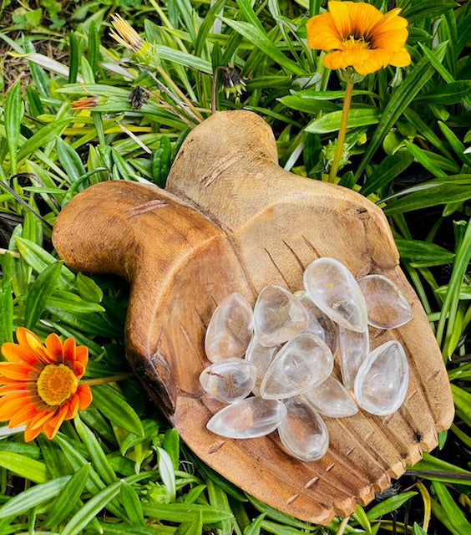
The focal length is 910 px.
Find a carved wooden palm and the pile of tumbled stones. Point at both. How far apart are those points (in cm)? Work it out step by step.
Carved wooden palm: at (246, 255), depth ≈ 52.7 cm
Pile of tumbled stones: at (305, 358), depth ≈ 51.1 cm
Offset across the image ≈ 6.6 cm
Depth offset = 52.7 - 51.1 = 1.6 cm
Distance = sqrt(offset across the image^2 + depth offset^2) = sqrt(6.6^2 + 1.6^2) = 6.8 cm
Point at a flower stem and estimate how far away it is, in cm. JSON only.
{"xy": [341, 132], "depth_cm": 52.6}
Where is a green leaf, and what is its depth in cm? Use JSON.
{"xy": [400, 103], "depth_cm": 57.4}
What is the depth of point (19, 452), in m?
0.515
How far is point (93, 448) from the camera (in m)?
0.516
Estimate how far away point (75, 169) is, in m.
0.603
